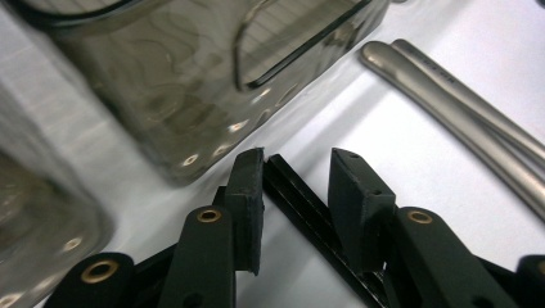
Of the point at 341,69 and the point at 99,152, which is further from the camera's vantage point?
the point at 341,69

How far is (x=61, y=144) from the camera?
4.58 inches

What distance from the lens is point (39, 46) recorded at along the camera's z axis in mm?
137

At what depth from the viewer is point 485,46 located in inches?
6.39

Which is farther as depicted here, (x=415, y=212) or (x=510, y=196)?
(x=510, y=196)

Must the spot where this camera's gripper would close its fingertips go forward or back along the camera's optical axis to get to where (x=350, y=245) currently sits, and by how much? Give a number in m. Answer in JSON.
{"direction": "back", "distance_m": 0.036}

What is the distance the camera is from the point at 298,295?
0.099m

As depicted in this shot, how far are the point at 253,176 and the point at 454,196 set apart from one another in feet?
0.306

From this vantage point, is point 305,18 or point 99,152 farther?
point 99,152

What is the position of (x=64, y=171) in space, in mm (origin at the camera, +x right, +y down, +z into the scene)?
(-84, 7, 112)

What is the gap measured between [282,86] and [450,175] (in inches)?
3.32

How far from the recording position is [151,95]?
64 millimetres

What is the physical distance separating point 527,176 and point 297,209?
10.3 centimetres

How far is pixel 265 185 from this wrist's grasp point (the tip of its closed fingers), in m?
0.020

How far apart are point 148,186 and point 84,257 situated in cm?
3.2

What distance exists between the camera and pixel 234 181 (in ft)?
0.246

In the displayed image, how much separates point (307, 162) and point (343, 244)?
0.153ft

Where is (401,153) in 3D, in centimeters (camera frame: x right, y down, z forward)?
(5.9, 0.0, 12.7)

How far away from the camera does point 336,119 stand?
13.2 cm

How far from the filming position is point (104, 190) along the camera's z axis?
0.110 meters

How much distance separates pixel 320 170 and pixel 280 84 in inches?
1.58

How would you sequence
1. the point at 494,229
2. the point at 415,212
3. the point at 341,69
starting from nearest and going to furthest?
the point at 415,212, the point at 494,229, the point at 341,69

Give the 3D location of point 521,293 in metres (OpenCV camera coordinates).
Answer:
(0.048, 0.027, 0.054)

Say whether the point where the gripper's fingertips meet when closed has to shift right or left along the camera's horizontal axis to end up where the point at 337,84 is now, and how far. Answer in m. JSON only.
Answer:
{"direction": "right", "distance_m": 0.023}

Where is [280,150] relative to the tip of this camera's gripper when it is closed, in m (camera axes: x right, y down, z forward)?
(-0.006, -0.009, 0.010)

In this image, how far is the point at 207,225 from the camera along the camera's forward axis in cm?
6.3

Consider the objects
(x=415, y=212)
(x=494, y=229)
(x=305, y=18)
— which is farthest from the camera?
(x=494, y=229)
